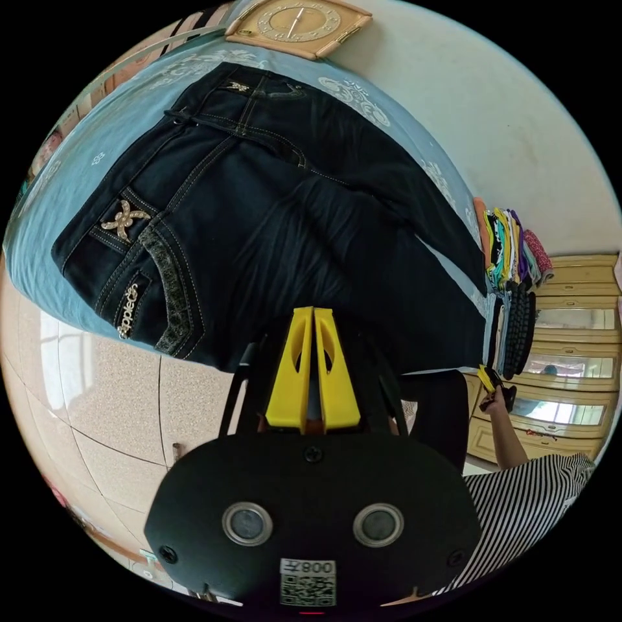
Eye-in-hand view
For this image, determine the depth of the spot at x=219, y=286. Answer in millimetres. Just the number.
156
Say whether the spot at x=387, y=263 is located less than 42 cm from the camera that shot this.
yes
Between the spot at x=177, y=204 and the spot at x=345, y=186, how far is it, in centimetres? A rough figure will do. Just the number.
22
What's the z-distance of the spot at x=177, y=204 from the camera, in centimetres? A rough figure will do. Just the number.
13
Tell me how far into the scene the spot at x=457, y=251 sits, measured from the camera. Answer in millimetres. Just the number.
457
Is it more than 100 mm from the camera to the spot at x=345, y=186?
yes
